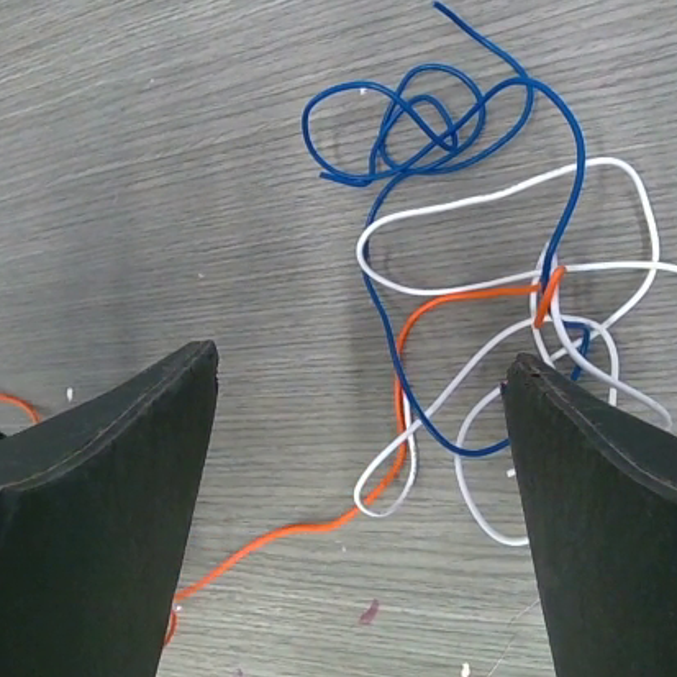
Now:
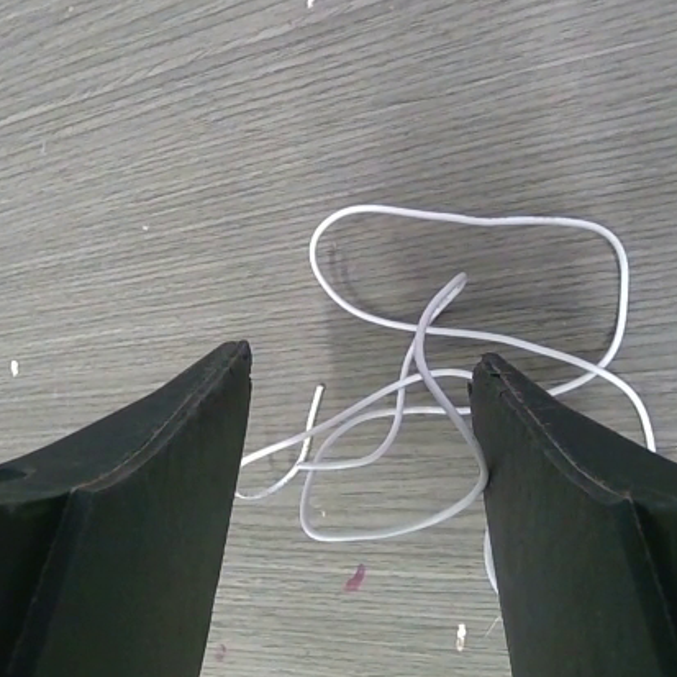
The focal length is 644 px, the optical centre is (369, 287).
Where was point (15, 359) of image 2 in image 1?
[71, 386]
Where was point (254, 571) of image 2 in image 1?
[276, 600]
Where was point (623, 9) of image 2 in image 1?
[636, 114]
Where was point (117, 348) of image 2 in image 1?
hidden
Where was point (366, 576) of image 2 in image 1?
[379, 611]
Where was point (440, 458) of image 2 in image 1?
[454, 503]
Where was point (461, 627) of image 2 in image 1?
[465, 666]
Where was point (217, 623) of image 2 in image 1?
[235, 647]
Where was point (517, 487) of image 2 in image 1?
on the gripper
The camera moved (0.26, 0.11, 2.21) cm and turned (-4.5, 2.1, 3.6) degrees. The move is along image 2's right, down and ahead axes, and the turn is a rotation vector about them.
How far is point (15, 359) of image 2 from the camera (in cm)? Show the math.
Match in image 1: (71, 386)
Lens distortion: small
With the camera's turn undone = (71, 386) rotated by (4.5, -2.1, -3.6) degrees = (50, 355)
Shift in x = 50 - 15 = 35 px
Pixels from centre = 50 - 369 = -319 px
Depth = (focal length · move right - pixels from centre · move ahead) / shift = (644 · 0.26 - (-319) · 2.21) / 35 = (167.44 - (-704.99)) / 35 = 872.43 / 35 = 24.9 cm
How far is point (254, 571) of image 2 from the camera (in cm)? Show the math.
Match in image 1: (276, 600)
Lens distortion: small
With the camera's turn undone = (276, 600) rotated by (4.5, -2.1, -3.6) degrees = (273, 547)
Shift in y = 547 - 571 = -24 px
Pixels from centre = 547 - 287 = 260 px
Depth = (focal length · move down - pixels from centre · move ahead) / shift = (644 · 0.11 - 260 · 2.21) / (-24) = (70.84 - 574.6) / (-24) = -503.76 / (-24) = 21.0 cm
